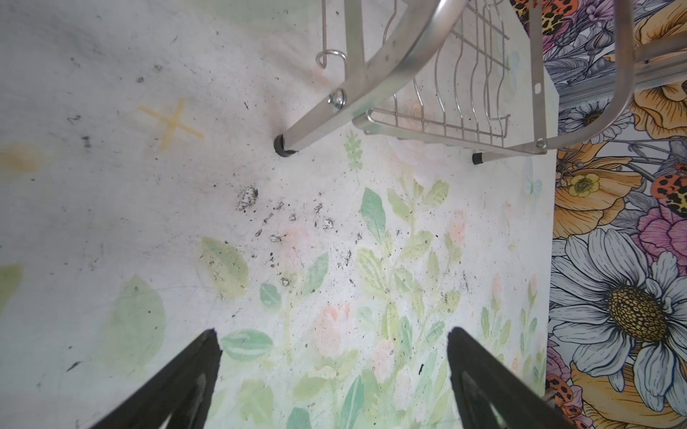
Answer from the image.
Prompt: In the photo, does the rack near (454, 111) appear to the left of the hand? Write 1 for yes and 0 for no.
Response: 0

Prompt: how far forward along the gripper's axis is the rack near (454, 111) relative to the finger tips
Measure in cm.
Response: approximately 28.7 centimetres

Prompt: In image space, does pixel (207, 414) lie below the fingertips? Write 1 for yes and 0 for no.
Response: 1

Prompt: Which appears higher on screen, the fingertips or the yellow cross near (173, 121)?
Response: the yellow cross near (173, 121)

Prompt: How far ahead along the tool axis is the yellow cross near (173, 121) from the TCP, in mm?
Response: approximately 89 millimetres

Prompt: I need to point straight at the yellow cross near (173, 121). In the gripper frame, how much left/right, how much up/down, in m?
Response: left by 0.094 metres, up by 0.066 metres

